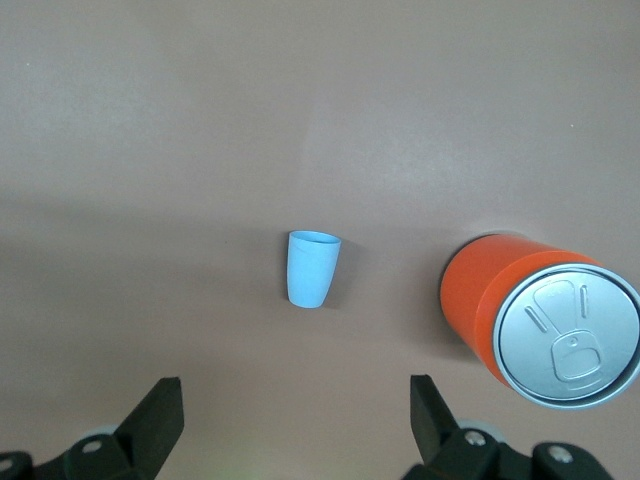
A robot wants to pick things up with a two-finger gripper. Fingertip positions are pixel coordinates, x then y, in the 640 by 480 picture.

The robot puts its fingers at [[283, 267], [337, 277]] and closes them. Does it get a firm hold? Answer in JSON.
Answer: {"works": true}

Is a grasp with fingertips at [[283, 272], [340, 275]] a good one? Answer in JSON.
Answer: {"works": true}

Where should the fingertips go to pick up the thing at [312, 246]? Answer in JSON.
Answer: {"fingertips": [[281, 267], [339, 276]]}

